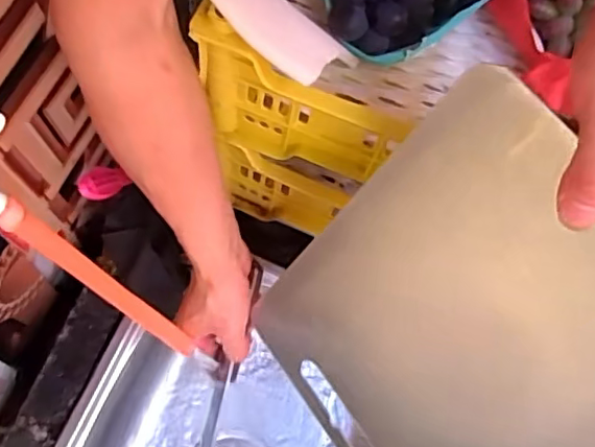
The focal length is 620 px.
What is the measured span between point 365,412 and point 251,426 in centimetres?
30.3

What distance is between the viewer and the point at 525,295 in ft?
1.277

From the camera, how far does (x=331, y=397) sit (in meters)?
0.530

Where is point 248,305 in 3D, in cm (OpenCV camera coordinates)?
(-4.8, 7.2, 57.2)

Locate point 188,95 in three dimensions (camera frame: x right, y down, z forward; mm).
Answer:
(-80, -93, 432)

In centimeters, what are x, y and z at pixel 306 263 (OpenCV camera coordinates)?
(0.3, 2.9, 49.4)

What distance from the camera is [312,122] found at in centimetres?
47.9

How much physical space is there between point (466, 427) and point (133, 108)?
0.315 metres

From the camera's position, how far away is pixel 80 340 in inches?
25.29

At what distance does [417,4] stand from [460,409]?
11.55 inches

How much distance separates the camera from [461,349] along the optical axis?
1.465 feet

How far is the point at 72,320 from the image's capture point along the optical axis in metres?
0.648

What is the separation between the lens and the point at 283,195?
603 mm

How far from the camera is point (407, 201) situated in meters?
0.404

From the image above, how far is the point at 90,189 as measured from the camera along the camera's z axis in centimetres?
51.5

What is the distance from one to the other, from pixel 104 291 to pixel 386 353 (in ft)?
0.772
